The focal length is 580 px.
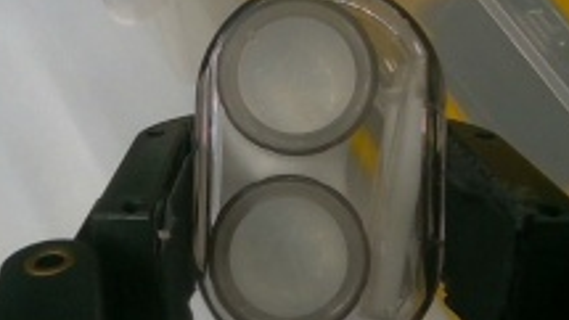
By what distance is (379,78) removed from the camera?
0.08 meters

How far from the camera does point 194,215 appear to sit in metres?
0.09

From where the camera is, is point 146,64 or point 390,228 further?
point 146,64

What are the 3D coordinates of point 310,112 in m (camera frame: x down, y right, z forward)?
(-0.007, 0.004, 0.080)

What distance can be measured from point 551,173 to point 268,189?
0.15 m

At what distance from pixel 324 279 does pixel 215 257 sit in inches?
0.60

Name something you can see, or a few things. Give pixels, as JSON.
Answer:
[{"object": "clear oval case", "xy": [318, 175]}]

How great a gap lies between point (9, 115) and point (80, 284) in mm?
316

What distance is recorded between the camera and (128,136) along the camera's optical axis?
0.34m

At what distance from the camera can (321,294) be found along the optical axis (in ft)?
0.26

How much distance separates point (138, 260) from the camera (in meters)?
0.07

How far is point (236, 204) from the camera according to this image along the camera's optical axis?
0.08 m

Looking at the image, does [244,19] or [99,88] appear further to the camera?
[99,88]

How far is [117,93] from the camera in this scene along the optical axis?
1.144 ft

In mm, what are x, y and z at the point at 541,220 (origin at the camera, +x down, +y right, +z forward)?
(7, 31, 71)

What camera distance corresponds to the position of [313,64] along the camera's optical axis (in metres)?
0.08

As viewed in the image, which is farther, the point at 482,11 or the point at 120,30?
the point at 120,30
